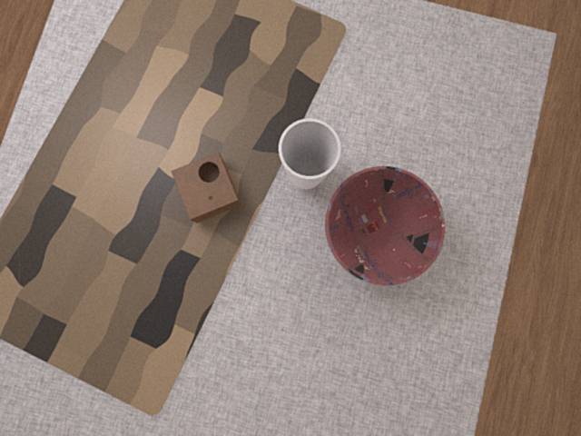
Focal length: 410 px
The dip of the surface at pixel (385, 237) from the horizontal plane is 1°.
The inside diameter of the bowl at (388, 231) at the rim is 134 mm.
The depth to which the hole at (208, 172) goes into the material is 27 mm.
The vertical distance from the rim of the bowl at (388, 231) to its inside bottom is 73 mm.
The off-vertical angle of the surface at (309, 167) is 90°.
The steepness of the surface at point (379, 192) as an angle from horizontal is 51°.
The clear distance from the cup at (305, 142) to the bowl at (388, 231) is 19 mm.
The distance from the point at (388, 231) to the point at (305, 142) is 164 mm.
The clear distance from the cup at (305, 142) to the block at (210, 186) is 71 mm.
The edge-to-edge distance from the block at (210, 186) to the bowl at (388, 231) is 114 mm.
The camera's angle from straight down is 7°.
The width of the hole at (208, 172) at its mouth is 27 mm.
